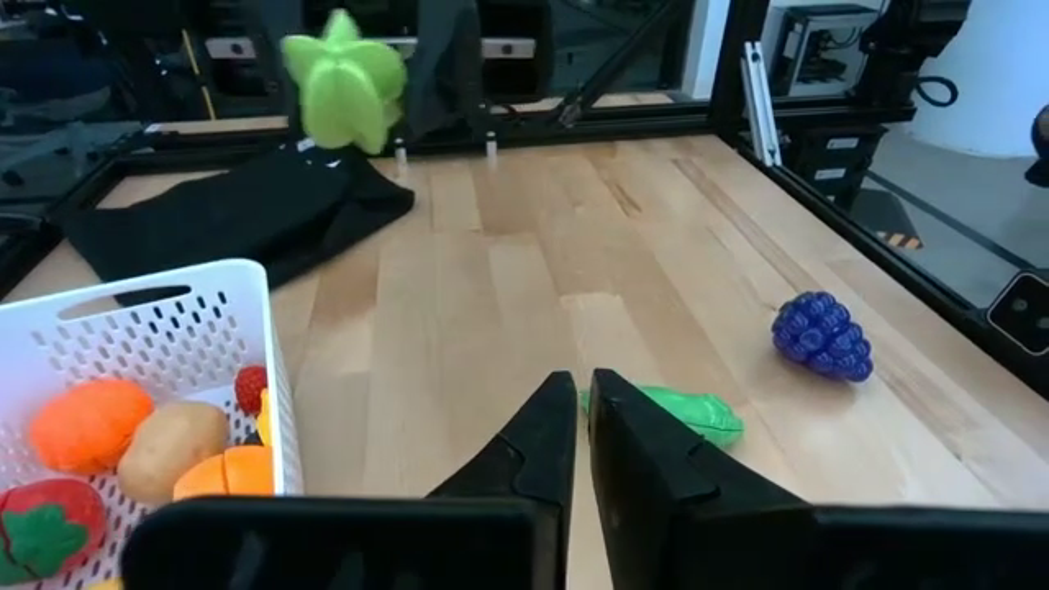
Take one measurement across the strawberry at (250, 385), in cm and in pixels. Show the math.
Actual span: about 2.8 cm
Edges: (250, 366), (250, 413)
Span in the image = 413 - 366 = 47 px
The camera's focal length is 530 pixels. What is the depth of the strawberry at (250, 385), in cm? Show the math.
Depth = focal length * actual span / span in the image = 530 * 2.8 / 47 = 31.6 cm
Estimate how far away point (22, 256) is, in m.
0.440
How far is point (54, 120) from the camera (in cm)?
250.1
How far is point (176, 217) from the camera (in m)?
0.483
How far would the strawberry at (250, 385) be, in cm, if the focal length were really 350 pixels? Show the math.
Depth = focal length * actual span / span in the image = 350 * 2.8 / 47 = 20.9 cm
